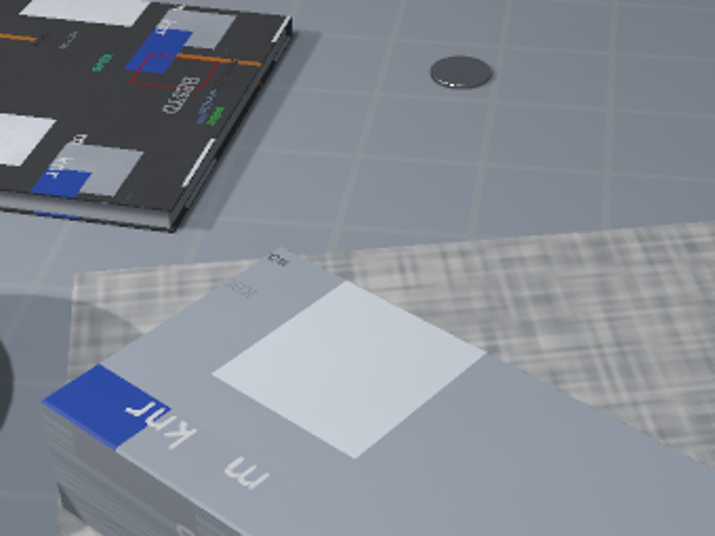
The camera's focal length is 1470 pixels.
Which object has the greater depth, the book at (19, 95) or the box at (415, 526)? The book.
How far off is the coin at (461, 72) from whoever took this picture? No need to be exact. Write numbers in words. Five hundred ninety millimetres.
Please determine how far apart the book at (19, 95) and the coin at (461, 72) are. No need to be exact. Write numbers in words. One hundred seventy-one millimetres.
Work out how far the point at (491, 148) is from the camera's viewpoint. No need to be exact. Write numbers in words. Five hundred forty-seven millimetres.
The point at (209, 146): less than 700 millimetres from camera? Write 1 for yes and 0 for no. 1
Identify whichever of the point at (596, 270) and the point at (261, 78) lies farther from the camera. The point at (261, 78).
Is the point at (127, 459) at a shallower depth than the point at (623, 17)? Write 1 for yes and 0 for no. 1
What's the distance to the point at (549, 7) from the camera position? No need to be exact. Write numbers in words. Six hundred thirty-nine millimetres.
